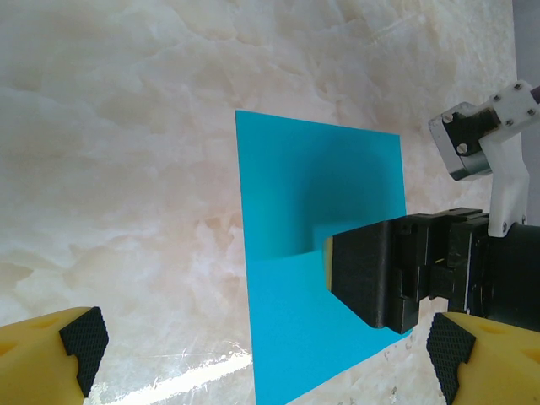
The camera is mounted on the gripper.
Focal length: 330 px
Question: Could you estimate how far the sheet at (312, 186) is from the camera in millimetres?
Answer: 250

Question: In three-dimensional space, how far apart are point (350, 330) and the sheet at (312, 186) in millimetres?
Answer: 122

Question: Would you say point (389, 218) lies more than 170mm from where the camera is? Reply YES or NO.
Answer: YES

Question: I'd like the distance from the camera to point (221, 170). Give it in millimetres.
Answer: 201

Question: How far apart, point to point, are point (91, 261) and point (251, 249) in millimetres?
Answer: 93

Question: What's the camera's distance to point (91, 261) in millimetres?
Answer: 154

